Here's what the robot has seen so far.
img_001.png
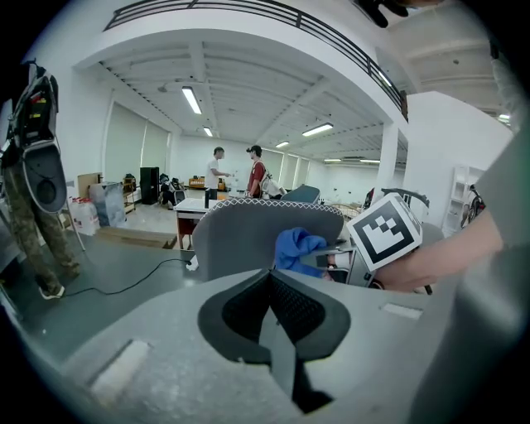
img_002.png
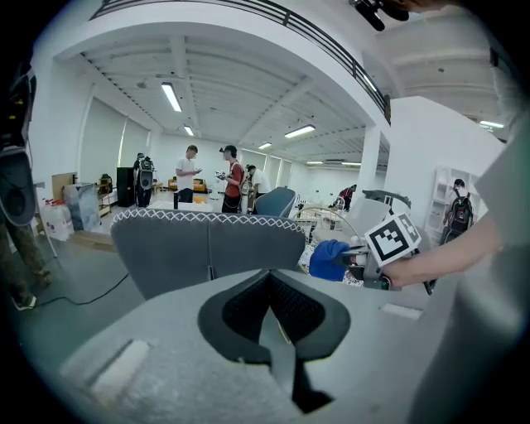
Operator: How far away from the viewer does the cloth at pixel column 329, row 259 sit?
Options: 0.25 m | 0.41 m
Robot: 0.25 m
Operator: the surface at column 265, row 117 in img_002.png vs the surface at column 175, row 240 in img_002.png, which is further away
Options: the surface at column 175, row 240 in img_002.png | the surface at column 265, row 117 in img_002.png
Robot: the surface at column 265, row 117 in img_002.png
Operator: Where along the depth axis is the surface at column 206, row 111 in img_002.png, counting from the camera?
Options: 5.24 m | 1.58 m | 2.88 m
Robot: 2.88 m
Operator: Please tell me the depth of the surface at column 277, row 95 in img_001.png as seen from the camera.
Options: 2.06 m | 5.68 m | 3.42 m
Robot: 2.06 m
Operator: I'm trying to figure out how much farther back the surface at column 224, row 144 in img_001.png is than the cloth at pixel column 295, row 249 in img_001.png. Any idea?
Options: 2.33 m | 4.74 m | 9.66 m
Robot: 4.74 m
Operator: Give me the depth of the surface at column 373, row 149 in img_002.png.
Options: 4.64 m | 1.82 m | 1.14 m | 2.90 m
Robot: 1.82 m
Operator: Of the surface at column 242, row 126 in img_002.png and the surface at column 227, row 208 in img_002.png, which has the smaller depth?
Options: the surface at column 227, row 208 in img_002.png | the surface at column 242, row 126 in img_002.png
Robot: the surface at column 227, row 208 in img_002.png
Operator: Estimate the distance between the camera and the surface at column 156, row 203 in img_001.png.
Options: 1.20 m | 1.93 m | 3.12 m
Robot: 3.12 m
